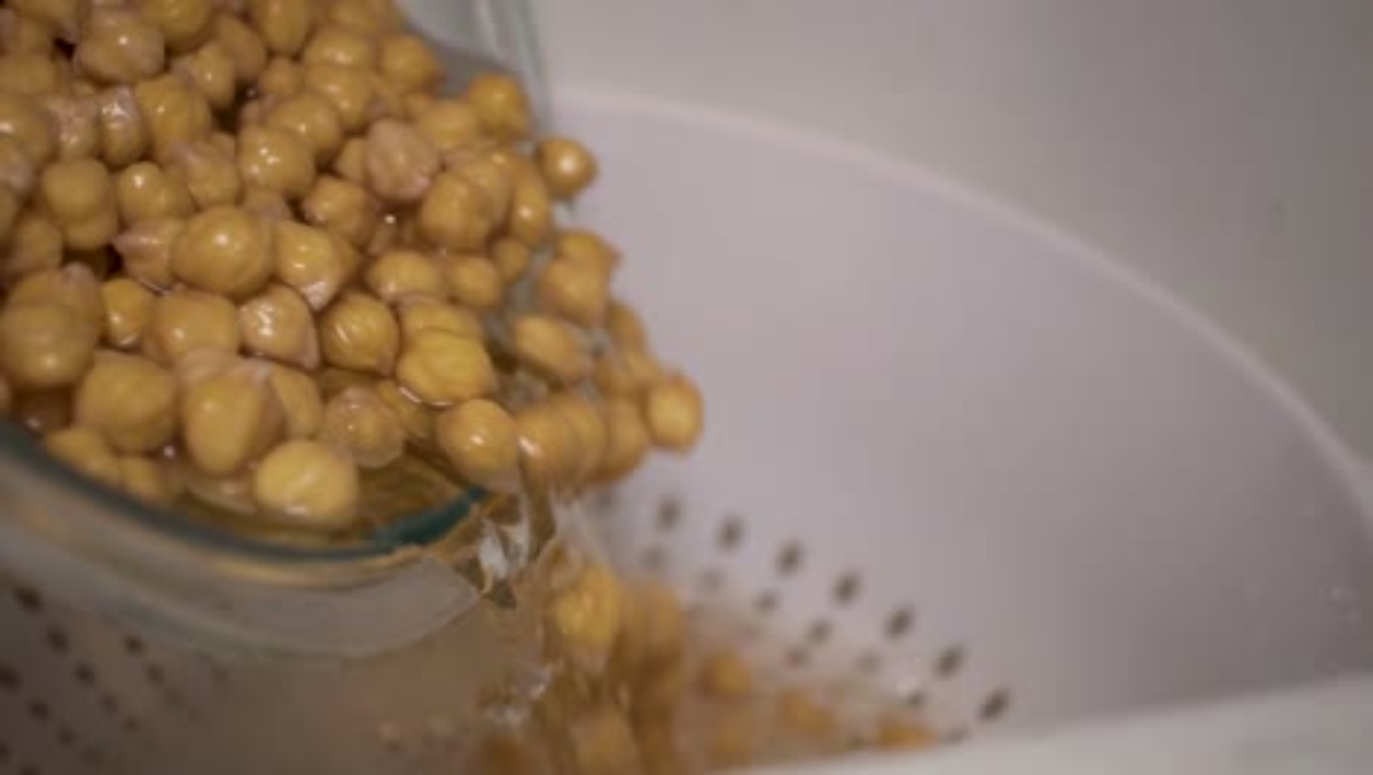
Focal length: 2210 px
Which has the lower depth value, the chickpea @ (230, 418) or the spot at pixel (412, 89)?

The chickpea @ (230, 418).

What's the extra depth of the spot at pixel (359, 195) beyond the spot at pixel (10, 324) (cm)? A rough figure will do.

Approx. 5cm.

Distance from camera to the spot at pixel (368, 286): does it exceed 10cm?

Yes.

